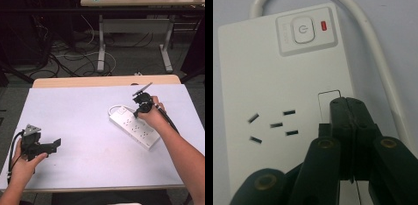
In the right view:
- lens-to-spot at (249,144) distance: 122 millimetres.
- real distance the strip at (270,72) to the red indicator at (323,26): 45 millimetres.
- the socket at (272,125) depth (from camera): 121 millimetres.
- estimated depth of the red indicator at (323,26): 123 millimetres.
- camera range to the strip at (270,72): 126 millimetres.
